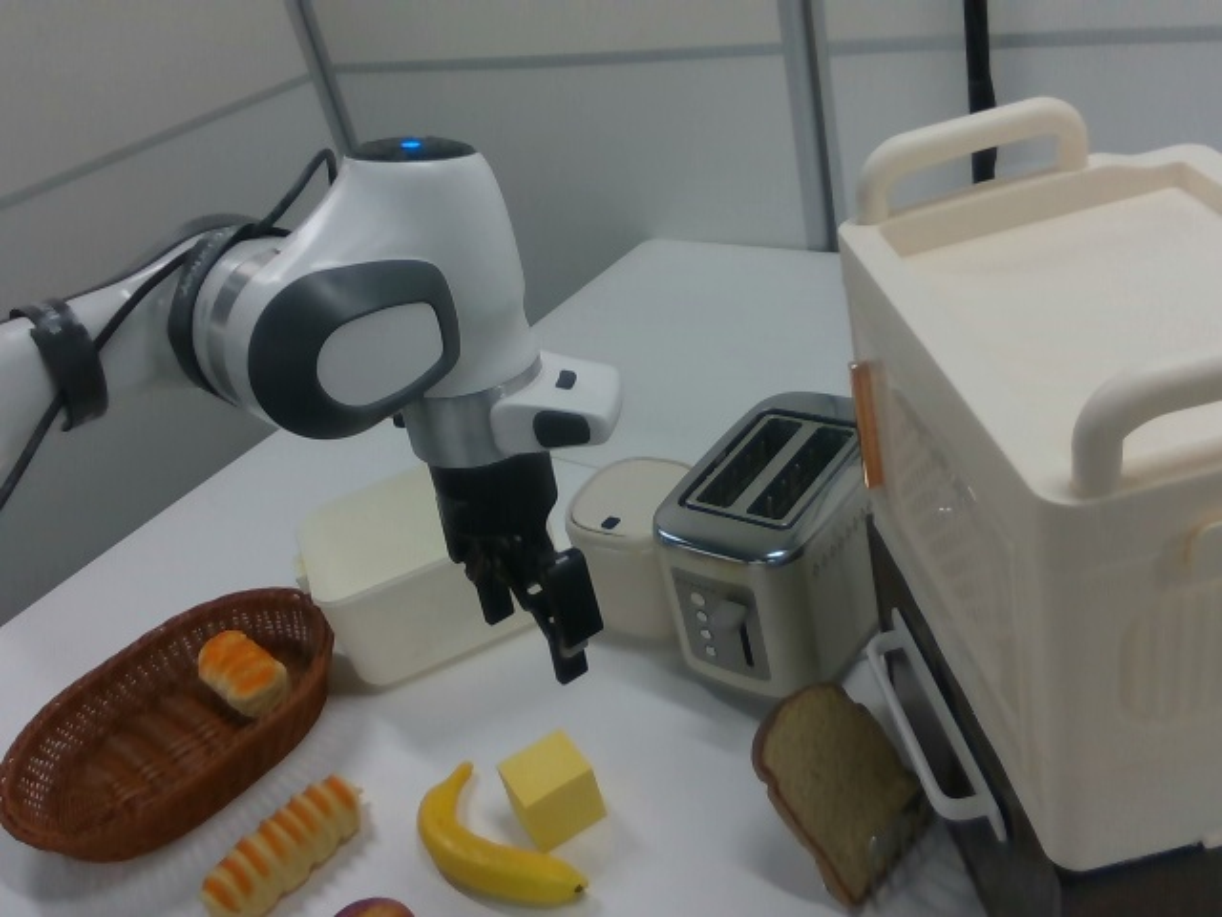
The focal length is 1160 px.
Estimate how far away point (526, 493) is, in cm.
69.9
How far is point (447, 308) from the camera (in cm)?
61.0
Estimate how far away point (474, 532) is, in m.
0.706
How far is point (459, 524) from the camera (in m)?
0.709
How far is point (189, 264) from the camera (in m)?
0.627
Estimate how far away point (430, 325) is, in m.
0.598
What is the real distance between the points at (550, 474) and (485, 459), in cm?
6.0
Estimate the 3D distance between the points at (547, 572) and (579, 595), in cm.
2.8
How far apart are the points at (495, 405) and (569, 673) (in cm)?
19.5
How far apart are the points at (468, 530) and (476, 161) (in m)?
0.222
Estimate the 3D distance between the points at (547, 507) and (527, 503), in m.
0.018
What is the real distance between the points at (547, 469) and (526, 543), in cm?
4.8
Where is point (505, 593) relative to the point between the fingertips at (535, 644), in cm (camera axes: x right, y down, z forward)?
-2.3, -3.2, 2.6
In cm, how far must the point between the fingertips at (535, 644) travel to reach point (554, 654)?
5.6
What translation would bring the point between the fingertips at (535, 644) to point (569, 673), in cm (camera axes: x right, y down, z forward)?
2.5, 1.1, -4.9
